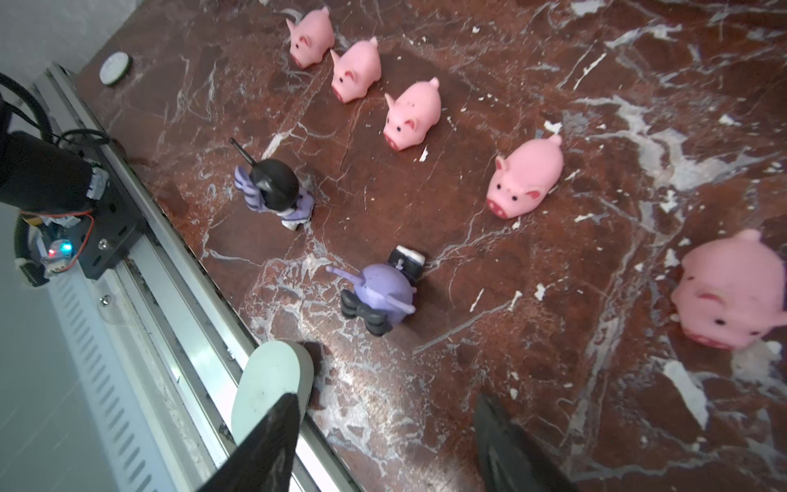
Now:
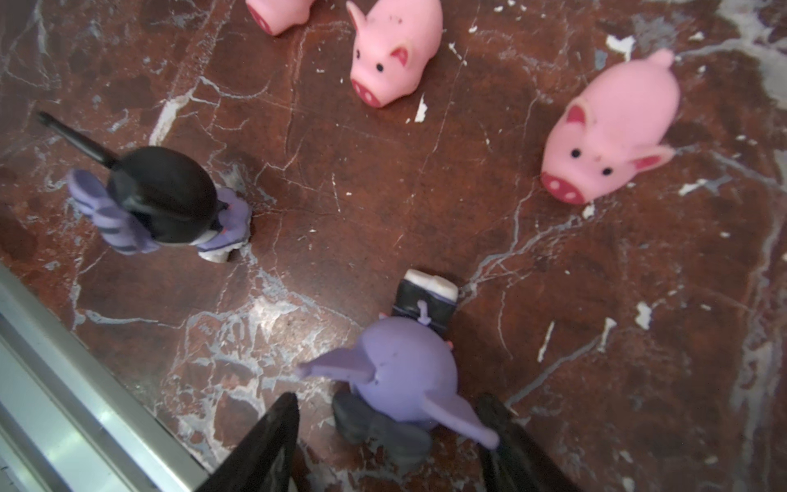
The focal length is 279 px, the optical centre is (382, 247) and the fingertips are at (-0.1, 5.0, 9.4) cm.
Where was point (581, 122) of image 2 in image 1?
[501, 169]
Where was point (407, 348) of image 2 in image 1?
[384, 273]
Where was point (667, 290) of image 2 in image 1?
[557, 278]
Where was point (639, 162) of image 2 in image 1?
[532, 195]
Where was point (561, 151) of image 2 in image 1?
[493, 185]
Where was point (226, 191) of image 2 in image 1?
[302, 189]
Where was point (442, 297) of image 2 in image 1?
[414, 260]
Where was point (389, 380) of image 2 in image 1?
[371, 285]
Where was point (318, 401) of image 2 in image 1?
[334, 318]
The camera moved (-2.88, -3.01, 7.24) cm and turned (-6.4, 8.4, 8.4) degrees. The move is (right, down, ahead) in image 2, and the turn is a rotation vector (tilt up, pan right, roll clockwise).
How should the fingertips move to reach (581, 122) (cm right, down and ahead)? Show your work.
In image 1: (501, 169)
Lens distortion: small
Without the rotation = (501, 169) rotated by (6.4, -8.4, -8.4) degrees = (444, 125)
Shift in x = 444 - 581 = -137 px
Pixels from centre = 444 - 382 = 62 px
Depth = (focal length × move right - pixels from centre × move ahead) / shift = (279 × (-2.88) - 62 × 7.24) / (-137) = (-803.52 - 448.88) / (-137) = -1252.4 / (-137) = 9.1 cm
Right of the camera ≈ 6.5 cm
Down from the camera ≈ -3.9 cm
From the fingertips = (right, down, depth) - fingertips = (6.5, -3.9, 9.1) - (-0.1, 5.0, 9.4) = (6.6, -8.9, -0.3) cm
Between the fingers? no
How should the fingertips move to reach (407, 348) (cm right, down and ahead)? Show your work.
In image 1: (384, 273)
Lens distortion: small
Without the rotation = (384, 273) rotated by (6.4, -8.4, -8.4) degrees = (345, 244)
Shift in y = 244 - 348 = -104 px
Pixels from centre = 244 - 247 = -3 px
Depth = (focal length × move down - pixels from centre × move ahead) / shift = (279 × (-3.01) - (-3) × 7.24) / (-104) = (-839.79 - (-21.72)) / (-104) = -818.07 / (-104) = 7.9 cm
Right of the camera = (x - centre x) × depth / focal length = (407 - 382) × 7.9 / 279 = 0.7 cm
Down from the camera = (y - centre y) × depth / focal length = (348 - 247) × 7.9 / 279 = 2.9 cm
From the fingertips = (right, down, depth) - fingertips = (0.7, 2.9, 7.9) - (-0.1, 5.0, 9.4) = (0.8, -2.1, -1.5) cm
Between the fingers? no
